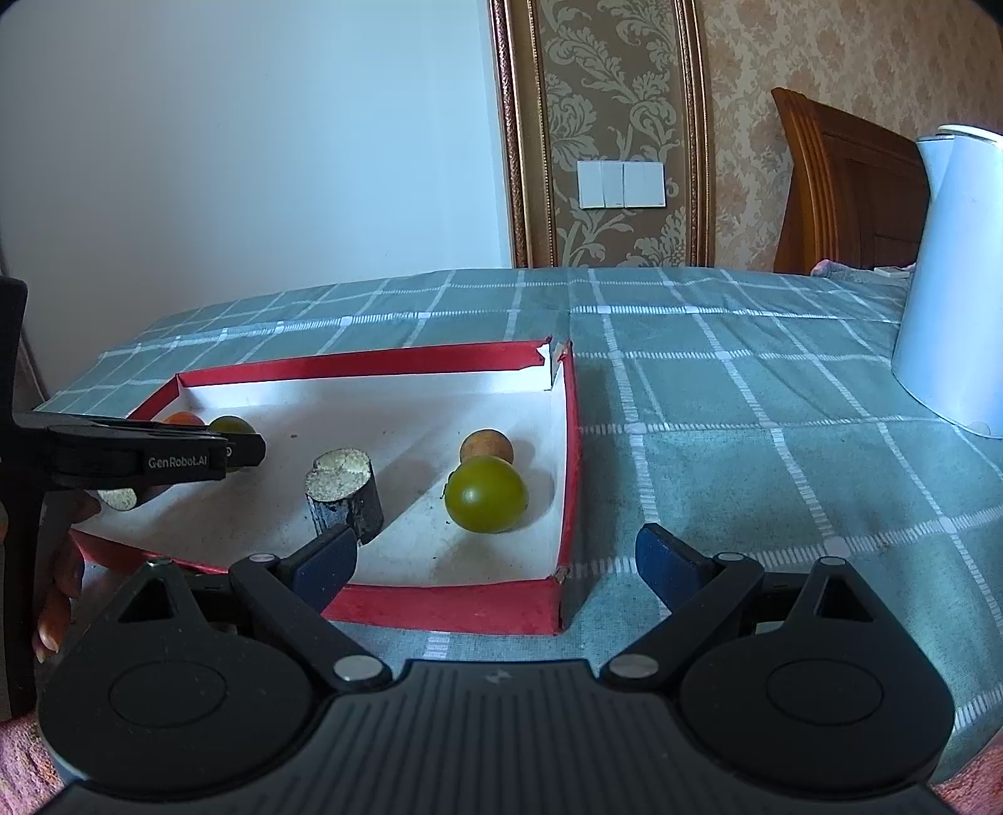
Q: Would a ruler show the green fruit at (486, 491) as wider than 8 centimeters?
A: no
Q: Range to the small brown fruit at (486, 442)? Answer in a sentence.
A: The range from the camera to the small brown fruit at (486, 442) is 22.8 centimeters.
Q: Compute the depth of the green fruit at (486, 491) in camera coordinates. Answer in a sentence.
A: The distance from the camera to the green fruit at (486, 491) is 19.2 centimeters.
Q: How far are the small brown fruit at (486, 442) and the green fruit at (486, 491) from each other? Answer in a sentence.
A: The direct distance between the small brown fruit at (486, 442) and the green fruit at (486, 491) works out to 4.0 centimeters.
